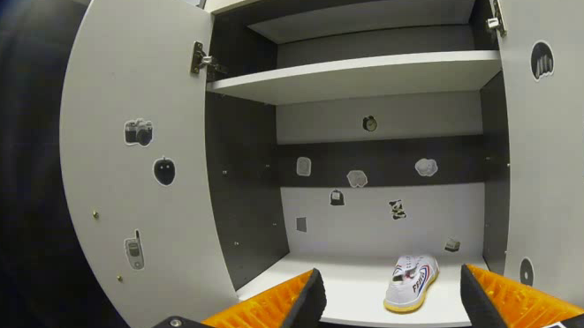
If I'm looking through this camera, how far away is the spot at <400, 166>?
About 49.7 centimetres
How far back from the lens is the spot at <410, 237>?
About 50.6 centimetres
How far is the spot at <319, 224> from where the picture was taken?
About 56.9 centimetres
